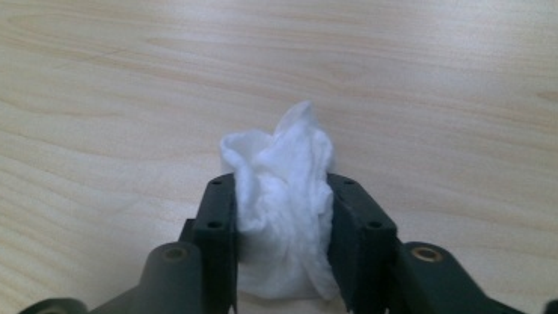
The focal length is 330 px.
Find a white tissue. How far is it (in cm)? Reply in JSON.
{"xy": [279, 163], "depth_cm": 9.8}
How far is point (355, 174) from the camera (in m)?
0.125
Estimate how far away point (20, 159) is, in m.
0.149
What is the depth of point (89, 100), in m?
0.159
